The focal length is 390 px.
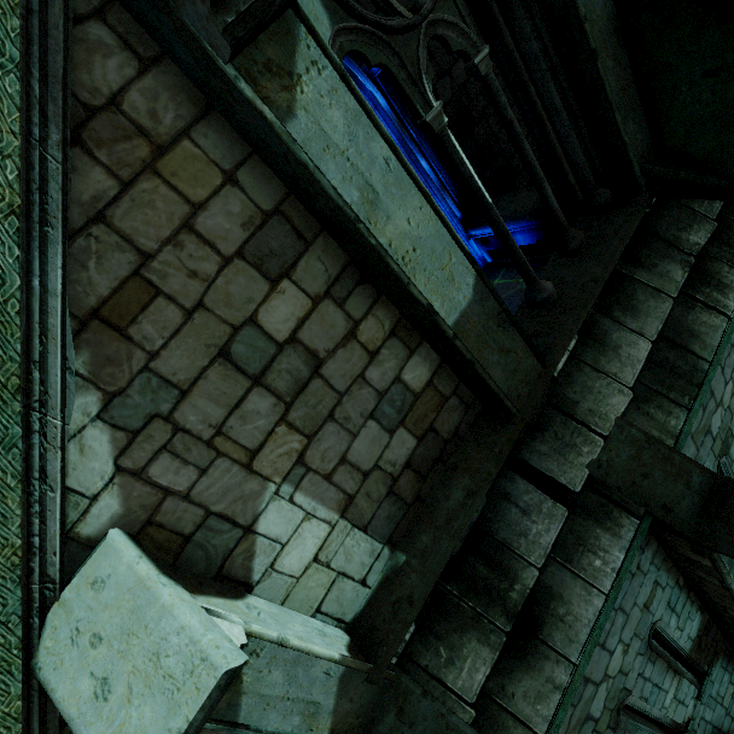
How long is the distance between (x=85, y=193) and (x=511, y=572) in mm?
4294

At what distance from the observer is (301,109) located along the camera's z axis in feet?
7.49

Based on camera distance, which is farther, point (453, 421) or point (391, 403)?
point (453, 421)

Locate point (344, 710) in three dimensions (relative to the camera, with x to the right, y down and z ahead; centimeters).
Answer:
(-18, 273, 313)

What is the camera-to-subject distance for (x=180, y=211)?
2401mm

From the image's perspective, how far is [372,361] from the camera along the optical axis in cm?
331

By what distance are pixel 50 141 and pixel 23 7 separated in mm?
551

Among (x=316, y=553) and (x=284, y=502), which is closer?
(x=284, y=502)

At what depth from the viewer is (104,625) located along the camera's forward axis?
7.31ft

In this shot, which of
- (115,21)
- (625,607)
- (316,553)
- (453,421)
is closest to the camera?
(115,21)

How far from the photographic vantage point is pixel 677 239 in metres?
4.50

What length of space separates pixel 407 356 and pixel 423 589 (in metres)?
2.03

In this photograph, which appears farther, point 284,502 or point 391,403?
point 391,403

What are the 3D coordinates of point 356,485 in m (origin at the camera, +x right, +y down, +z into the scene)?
(-0.09, 1.04, 3.40)

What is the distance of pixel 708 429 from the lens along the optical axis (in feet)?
16.2

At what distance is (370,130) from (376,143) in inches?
3.2

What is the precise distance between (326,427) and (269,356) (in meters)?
0.77

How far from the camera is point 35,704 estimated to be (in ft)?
7.48

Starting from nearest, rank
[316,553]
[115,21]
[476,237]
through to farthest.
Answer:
[115,21]
[316,553]
[476,237]

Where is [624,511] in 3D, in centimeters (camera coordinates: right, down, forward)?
(247, 138, 370)

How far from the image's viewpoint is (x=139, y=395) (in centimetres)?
244

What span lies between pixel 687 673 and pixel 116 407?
338 inches

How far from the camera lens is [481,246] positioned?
7.24m
